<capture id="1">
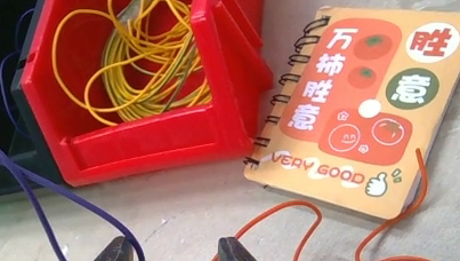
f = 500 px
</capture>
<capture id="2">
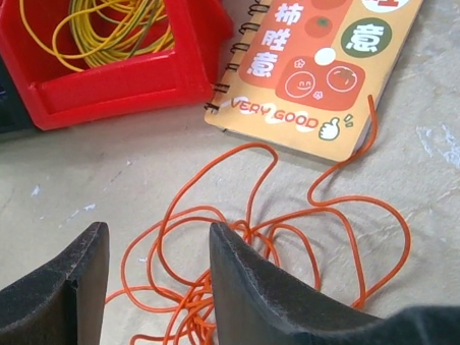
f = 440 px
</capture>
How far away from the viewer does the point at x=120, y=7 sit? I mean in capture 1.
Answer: 34.7 centimeters
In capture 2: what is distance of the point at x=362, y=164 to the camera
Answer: 20.9 centimeters
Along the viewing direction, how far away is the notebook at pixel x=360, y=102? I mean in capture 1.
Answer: 24.3 centimeters
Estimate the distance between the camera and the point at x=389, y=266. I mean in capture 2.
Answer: 18.9 centimeters
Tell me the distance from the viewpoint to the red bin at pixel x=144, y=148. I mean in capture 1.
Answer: 26.3 centimeters
